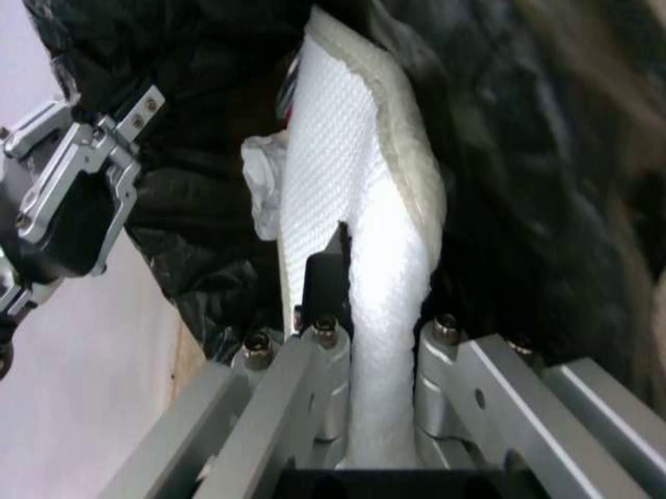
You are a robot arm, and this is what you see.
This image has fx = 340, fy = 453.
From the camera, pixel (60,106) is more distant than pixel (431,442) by 93 mm.
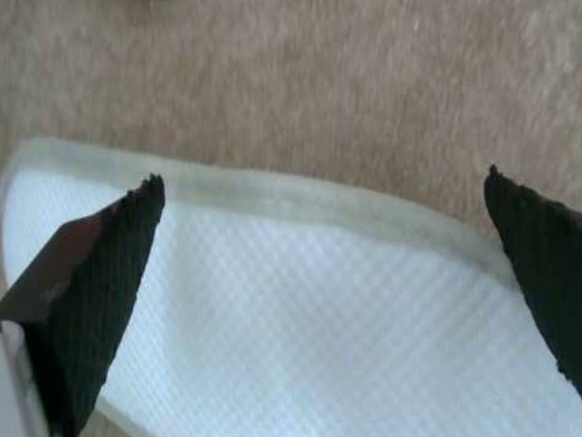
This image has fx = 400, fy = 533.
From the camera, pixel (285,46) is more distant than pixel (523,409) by 43 mm.
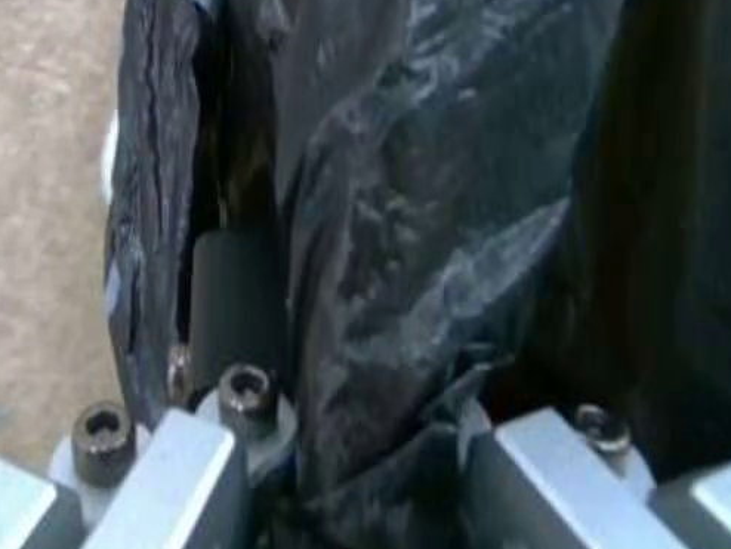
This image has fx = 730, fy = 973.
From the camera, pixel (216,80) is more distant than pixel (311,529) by 25 mm.
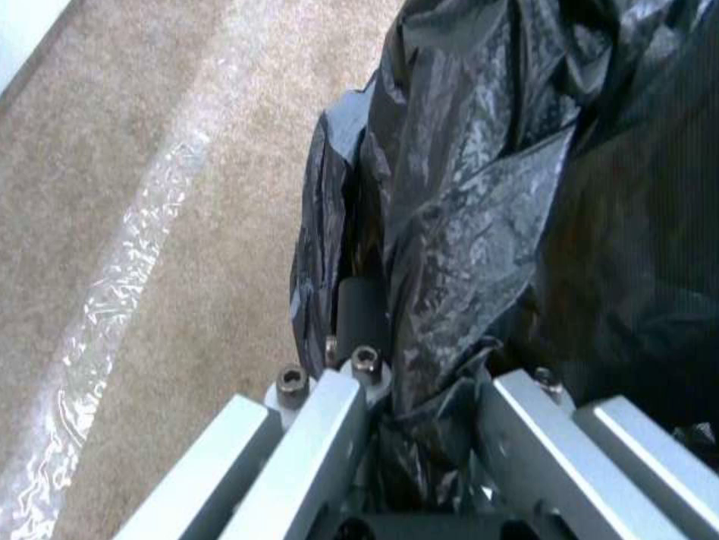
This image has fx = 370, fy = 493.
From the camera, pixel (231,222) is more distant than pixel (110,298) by 57 mm.
